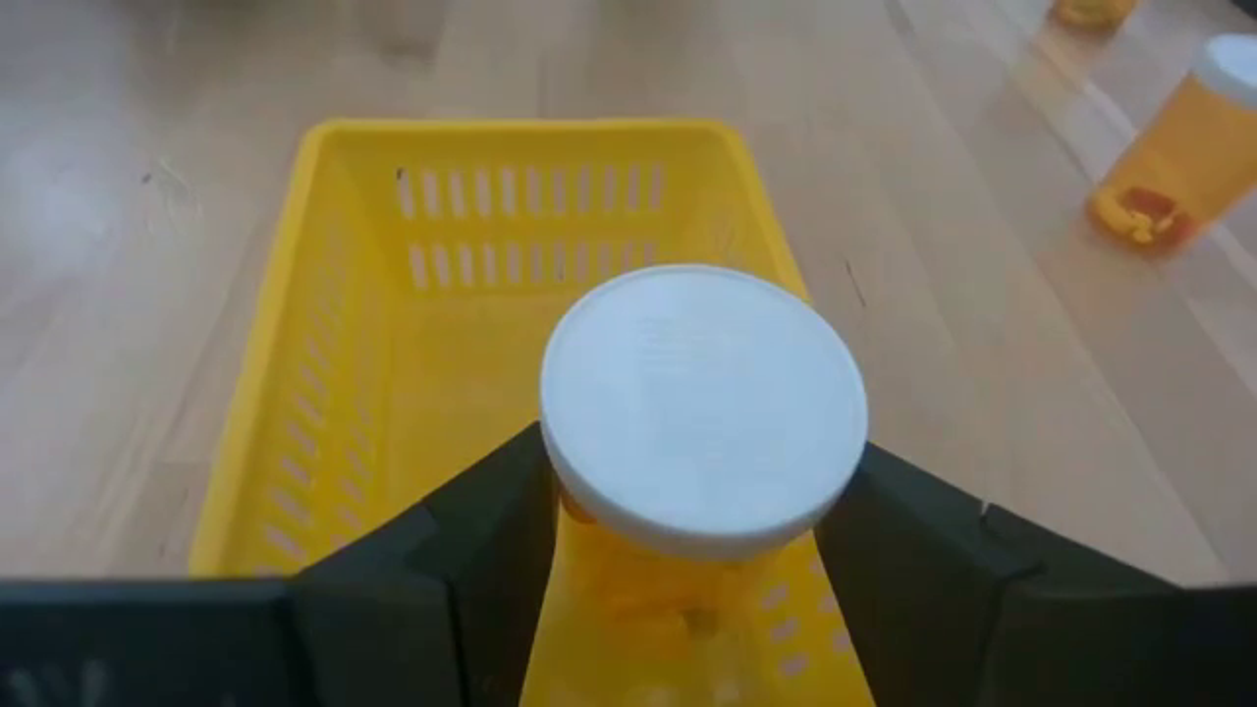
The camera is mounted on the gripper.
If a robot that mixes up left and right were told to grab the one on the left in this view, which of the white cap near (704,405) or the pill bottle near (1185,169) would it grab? the pill bottle
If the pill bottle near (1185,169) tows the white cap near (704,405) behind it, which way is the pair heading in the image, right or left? right
